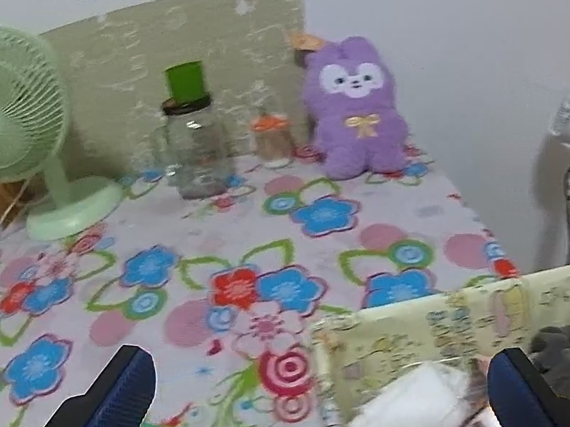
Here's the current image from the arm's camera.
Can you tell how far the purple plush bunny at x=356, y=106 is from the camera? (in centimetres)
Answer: 60.1
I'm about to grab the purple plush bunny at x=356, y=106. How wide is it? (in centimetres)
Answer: 13.4
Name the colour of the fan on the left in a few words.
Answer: Pale green
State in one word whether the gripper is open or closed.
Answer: Open
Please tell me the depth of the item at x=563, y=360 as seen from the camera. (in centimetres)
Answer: 24.5
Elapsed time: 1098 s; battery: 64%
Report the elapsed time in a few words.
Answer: 1098 s
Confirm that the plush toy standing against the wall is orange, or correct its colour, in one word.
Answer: Purple
